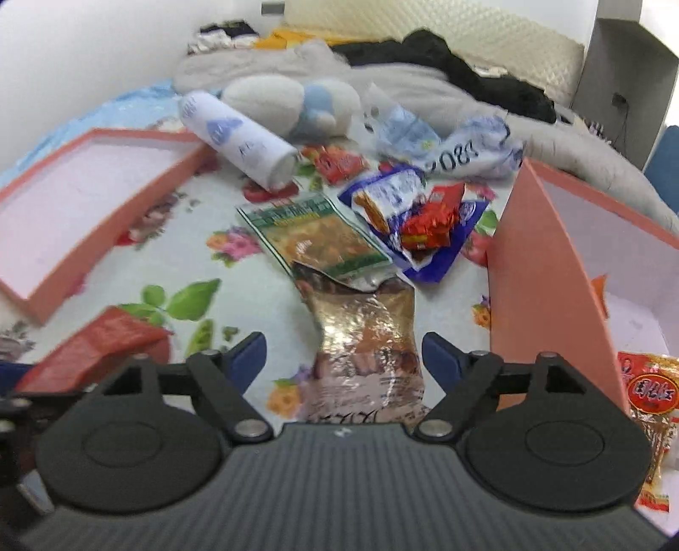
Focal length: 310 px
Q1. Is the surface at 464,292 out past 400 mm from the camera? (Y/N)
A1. N

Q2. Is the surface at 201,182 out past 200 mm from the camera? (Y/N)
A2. Y

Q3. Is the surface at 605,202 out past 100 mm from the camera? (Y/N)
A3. Y

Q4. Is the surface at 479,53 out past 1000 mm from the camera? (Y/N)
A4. Y

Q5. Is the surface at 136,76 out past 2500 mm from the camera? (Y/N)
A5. N

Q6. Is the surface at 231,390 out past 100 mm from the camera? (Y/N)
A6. N

